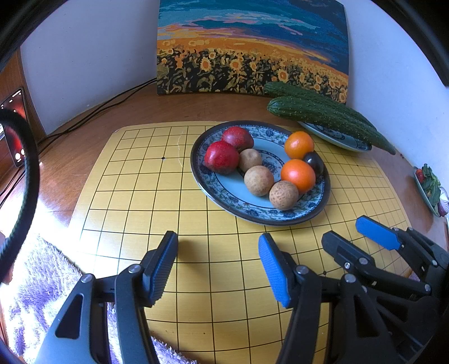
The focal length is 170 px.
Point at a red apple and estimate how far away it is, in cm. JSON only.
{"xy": [222, 156], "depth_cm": 14.3}
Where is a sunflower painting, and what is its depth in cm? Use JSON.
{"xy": [215, 46], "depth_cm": 25.7}
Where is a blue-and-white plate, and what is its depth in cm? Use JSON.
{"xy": [228, 191], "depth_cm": 15.0}
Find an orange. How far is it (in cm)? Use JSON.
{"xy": [295, 171], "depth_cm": 13.7}
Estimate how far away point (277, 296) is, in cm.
7.1
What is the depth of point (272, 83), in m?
0.261
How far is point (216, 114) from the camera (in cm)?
25.9
